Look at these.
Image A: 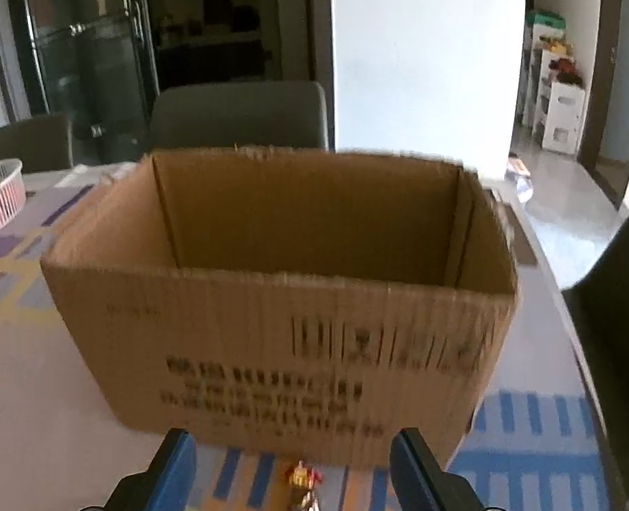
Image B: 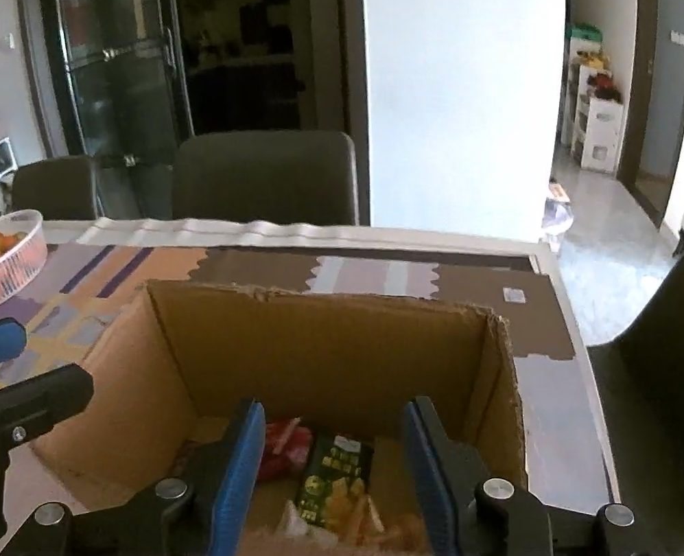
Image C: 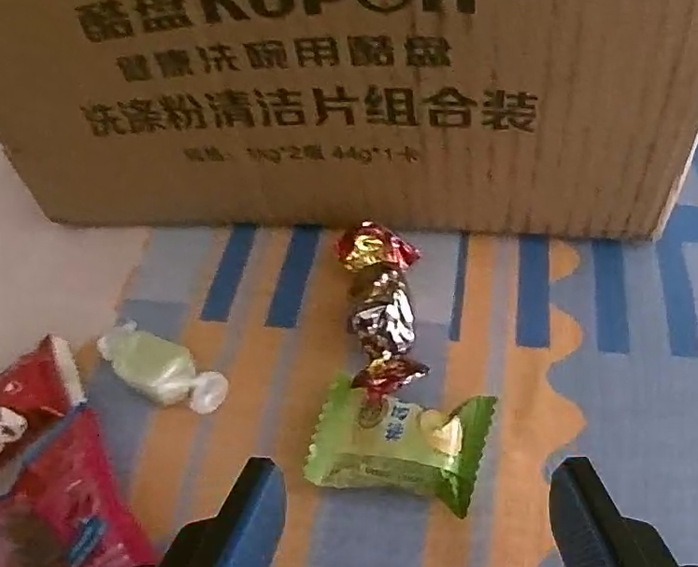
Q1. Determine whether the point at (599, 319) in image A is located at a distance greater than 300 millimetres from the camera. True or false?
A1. True

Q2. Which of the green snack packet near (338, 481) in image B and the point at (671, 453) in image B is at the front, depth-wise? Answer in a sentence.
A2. The green snack packet near (338, 481) in image B is nearer.

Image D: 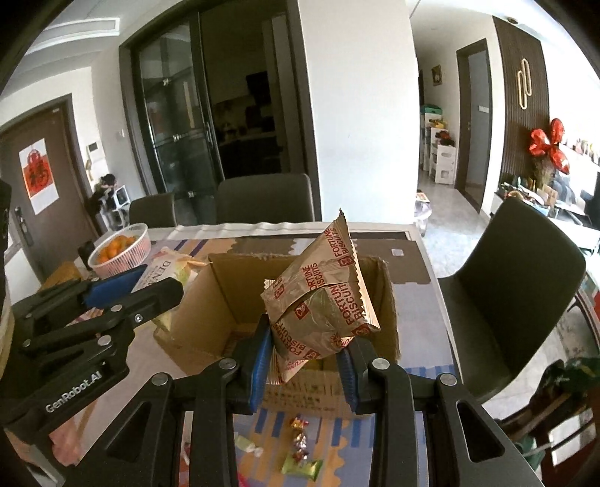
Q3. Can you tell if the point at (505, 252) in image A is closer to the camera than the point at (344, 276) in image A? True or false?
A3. True

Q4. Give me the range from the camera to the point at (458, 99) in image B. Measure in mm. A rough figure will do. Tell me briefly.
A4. Approximately 1170 millimetres.

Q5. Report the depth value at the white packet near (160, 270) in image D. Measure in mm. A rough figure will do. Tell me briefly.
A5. About 136 millimetres from the camera.

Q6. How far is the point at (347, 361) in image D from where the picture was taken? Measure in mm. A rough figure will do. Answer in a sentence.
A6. The point at (347, 361) in image D sits about 82 millimetres away.

